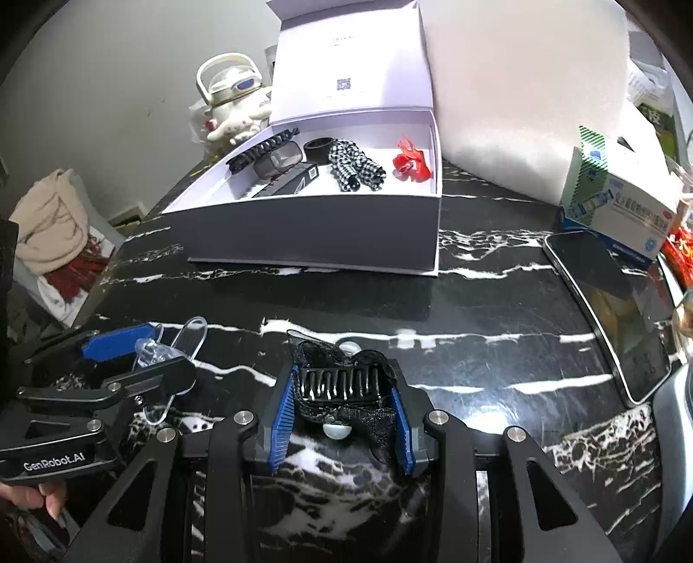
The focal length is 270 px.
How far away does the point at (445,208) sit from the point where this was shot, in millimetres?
Approximately 212 millimetres.
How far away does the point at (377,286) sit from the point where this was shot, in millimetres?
Approximately 169 millimetres.
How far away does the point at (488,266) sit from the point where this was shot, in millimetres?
Approximately 163 millimetres.
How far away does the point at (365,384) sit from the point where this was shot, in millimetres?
Approximately 100 millimetres.
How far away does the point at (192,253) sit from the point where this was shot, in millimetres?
Approximately 222 millimetres.
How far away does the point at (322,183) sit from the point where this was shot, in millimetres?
Approximately 267 millimetres.
